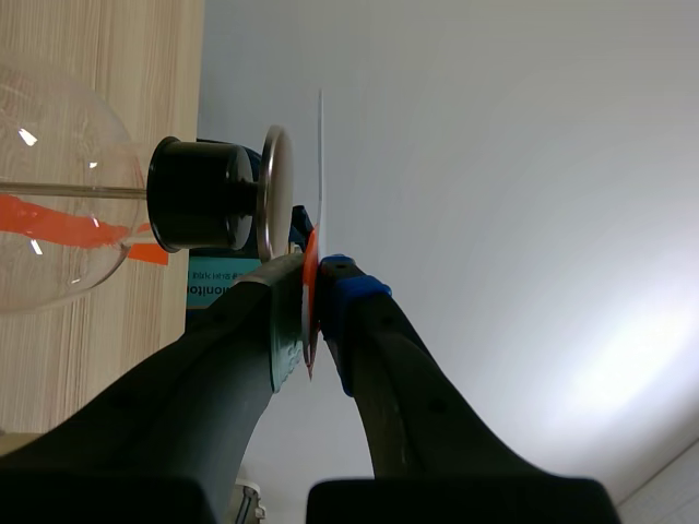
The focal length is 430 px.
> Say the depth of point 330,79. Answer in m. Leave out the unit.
0.846
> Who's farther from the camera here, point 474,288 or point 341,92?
point 474,288
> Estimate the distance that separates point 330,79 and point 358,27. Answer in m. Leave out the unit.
0.108
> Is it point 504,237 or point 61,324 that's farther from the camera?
point 504,237
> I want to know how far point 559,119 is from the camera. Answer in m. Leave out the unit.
0.904
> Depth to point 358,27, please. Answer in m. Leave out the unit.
0.789
